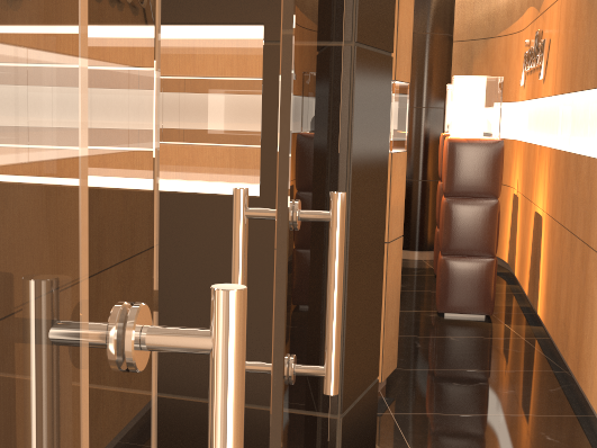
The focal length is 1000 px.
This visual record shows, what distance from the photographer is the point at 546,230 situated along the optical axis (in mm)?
7832

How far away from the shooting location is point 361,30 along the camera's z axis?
2.32 m

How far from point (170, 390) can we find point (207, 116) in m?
0.69

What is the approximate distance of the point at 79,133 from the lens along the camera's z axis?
553mm

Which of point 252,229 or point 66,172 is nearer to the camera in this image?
point 66,172

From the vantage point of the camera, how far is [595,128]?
5.93 metres

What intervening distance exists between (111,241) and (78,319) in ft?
0.24

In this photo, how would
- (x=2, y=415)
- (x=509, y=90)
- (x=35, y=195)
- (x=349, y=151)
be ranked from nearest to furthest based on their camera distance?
(x=2, y=415)
(x=35, y=195)
(x=349, y=151)
(x=509, y=90)

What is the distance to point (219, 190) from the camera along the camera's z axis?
2.42 m

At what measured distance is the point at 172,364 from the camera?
2500mm

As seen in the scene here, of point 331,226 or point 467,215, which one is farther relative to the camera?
point 467,215

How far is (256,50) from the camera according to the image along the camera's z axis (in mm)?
2359

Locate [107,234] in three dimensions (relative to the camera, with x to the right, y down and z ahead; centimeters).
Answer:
(-12, 1, 61)

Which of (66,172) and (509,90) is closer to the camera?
(66,172)

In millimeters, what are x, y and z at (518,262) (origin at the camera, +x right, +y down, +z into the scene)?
(2168, 385, 9826)

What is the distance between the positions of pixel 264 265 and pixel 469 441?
3076 millimetres

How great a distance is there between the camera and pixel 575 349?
617 cm

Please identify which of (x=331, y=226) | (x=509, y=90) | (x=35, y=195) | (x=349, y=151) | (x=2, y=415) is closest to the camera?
(x=2, y=415)

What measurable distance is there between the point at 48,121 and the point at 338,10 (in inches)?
66.7

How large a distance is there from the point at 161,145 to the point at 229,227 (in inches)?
10.5

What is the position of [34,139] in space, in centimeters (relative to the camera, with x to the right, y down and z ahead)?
(-13, -4, 49)

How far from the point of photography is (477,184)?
324 inches

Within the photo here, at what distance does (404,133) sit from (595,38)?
1.30m
